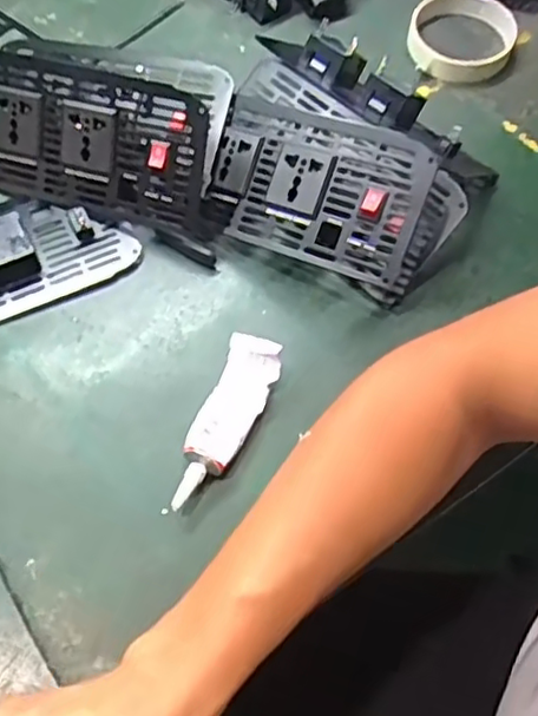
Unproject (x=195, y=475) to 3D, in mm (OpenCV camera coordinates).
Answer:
(-43, 69, 425)

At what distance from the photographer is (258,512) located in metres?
0.374

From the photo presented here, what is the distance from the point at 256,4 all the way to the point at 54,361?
34.1cm

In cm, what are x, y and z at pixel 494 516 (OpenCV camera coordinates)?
(22.1, 15.5, 72.0)

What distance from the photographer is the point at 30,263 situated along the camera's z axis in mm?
496

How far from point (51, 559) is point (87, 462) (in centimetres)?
6.1

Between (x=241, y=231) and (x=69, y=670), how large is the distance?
0.962 ft

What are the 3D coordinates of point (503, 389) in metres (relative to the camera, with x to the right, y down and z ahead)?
(0.115, 0.016, 0.366)

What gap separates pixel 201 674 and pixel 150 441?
0.163 m

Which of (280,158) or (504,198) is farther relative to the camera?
(504,198)

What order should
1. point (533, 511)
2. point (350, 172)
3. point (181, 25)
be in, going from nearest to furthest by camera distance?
point (350, 172)
point (181, 25)
point (533, 511)

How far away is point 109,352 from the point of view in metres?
0.481

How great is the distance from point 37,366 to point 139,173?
0.471 feet

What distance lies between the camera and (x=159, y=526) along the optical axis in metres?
0.425

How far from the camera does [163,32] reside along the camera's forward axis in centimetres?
61.2

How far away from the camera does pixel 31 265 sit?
496mm

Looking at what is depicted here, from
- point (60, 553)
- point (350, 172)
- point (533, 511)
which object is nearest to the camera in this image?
point (60, 553)

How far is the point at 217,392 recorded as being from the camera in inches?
17.88

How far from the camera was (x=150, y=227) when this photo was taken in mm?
516

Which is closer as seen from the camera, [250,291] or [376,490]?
[376,490]

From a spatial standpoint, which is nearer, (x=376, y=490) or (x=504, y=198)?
(x=376, y=490)

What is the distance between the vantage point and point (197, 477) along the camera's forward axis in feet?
1.393

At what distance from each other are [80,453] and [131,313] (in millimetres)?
103
